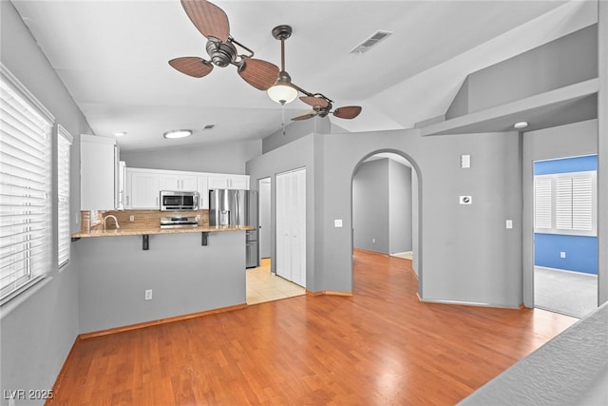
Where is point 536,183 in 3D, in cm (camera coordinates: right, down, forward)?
(480, -41, 630)

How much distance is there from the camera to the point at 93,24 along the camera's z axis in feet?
6.21

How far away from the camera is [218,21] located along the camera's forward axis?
1.59 meters

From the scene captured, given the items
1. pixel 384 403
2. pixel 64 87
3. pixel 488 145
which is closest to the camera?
pixel 384 403

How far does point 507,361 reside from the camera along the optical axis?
2693 mm

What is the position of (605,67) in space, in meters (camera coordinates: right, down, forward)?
(2.48, -1.11, 2.50)

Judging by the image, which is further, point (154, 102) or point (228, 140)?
point (228, 140)

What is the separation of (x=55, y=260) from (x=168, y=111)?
2164 millimetres

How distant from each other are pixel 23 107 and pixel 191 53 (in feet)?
3.91

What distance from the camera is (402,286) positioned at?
17.2 feet

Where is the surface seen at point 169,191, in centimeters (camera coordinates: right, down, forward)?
(-281, -24, 636)

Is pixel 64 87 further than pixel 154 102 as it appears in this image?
No

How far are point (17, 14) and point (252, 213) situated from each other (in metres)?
5.20

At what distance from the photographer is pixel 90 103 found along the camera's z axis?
10.6 feet

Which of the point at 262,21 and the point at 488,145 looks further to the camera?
the point at 488,145

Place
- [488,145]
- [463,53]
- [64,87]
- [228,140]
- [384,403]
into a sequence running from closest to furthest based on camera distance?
[384,403] < [64,87] < [463,53] < [488,145] < [228,140]

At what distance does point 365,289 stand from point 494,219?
2.19m

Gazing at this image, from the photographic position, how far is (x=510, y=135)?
403 cm

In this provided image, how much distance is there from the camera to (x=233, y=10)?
205 cm

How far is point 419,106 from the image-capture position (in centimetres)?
482

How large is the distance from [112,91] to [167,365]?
2607 millimetres

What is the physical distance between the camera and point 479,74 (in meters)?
3.84

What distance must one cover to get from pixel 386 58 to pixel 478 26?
85 cm
